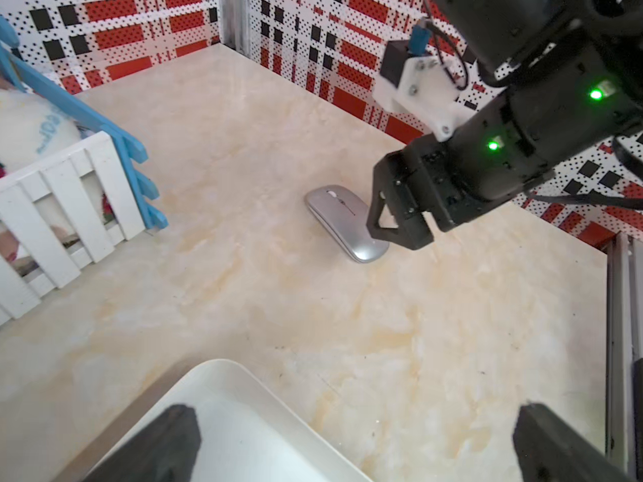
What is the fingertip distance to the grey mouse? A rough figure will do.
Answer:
0.30 m
